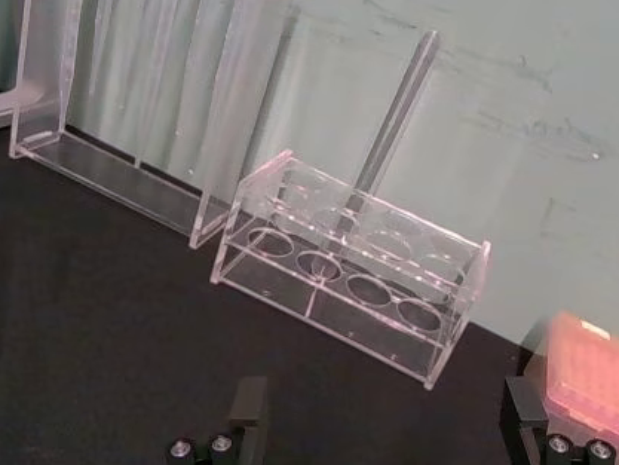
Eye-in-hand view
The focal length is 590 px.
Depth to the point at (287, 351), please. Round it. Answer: 35 centimeters
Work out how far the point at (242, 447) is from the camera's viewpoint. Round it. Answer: 14 centimeters
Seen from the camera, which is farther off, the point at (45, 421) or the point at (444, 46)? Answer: The point at (444, 46)
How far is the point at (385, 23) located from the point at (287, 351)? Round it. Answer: 22 centimeters
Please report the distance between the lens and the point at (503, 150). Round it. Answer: 38 centimeters
